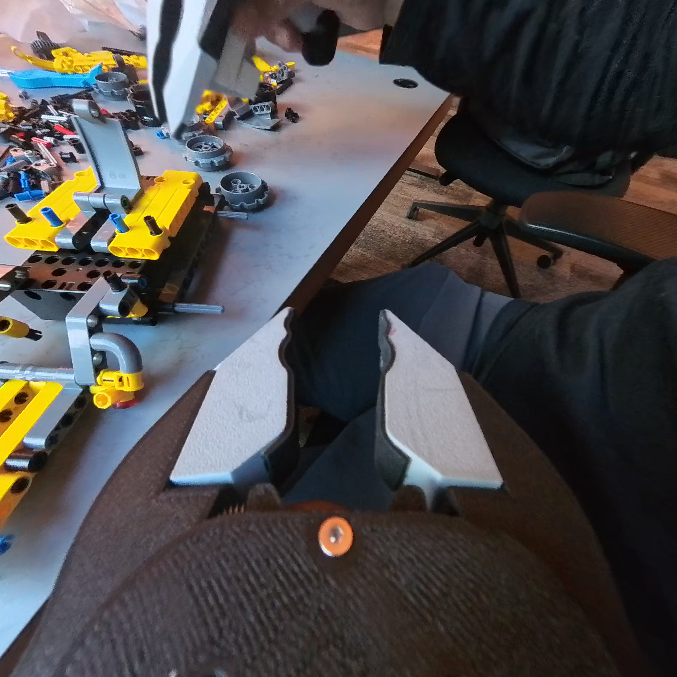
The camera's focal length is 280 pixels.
[request] Depth to the point at column 553, row 305, please. No need to be exact.
[reply] Roughly 9 in from the viewpoint.
[request] So how far away from us is the point at column 77, row 412 in this picture? No need to be exact.
[reply] The depth is 5 in.
[request] Is the point at column 438, row 218 nearer the camera than the point at column 402, row 166 is? (Y/N)
[reply] N
[request] The point at column 529, row 156 vs the point at column 126, row 193: is the first one nearer the camera? (Y/N)
[reply] N
